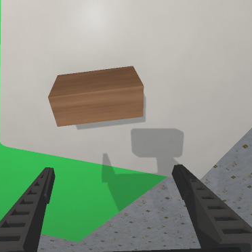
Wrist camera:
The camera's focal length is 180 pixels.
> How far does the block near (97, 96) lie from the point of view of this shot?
approx. 18.7 centimeters
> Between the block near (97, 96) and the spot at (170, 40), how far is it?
approx. 12.0 centimeters
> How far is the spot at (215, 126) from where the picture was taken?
approx. 32.7 centimeters
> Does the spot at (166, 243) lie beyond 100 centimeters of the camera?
yes
